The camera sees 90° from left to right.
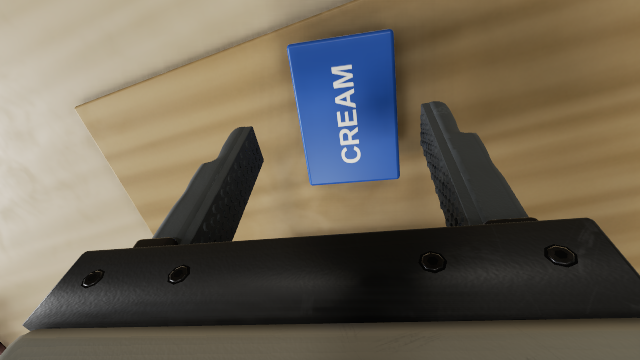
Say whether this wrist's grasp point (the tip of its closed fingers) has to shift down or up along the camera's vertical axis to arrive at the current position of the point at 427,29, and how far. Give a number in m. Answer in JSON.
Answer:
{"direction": "up", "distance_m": 0.063}

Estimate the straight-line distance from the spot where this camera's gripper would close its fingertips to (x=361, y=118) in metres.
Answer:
0.027

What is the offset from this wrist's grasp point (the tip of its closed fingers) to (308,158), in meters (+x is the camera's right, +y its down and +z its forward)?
(-0.014, 0.009, 0.034)

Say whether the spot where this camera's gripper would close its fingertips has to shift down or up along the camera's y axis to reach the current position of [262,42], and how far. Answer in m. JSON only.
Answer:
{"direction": "up", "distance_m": 0.061}

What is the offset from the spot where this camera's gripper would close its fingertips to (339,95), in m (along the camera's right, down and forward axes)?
(0.003, -0.022, 0.016)

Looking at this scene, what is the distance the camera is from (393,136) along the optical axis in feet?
0.569

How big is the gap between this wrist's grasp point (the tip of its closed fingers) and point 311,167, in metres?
0.040

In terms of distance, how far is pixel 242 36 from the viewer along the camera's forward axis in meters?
0.203

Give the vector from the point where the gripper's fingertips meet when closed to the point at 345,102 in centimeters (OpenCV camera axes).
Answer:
(0.6, -1.9, 1.7)

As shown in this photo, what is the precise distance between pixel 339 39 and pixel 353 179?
7.5cm

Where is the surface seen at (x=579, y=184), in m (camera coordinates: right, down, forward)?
(0.168, 0.003, 0.209)

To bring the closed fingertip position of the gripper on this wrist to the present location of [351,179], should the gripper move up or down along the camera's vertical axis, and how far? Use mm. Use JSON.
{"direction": "down", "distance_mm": 21}

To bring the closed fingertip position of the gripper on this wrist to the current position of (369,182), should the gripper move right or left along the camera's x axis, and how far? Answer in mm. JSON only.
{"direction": "right", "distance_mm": 27}

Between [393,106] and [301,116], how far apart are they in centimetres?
4.9

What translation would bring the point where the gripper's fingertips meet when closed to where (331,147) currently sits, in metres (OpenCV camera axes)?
(-0.001, 0.003, 0.029)

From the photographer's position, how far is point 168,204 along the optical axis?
254 millimetres

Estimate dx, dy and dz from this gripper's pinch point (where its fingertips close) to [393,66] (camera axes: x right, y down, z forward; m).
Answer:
(0.029, -0.034, 0.008)

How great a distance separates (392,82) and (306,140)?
55 mm

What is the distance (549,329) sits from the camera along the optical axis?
45 mm

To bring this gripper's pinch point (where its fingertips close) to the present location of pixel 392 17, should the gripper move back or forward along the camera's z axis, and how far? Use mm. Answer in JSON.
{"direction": "forward", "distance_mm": 30}
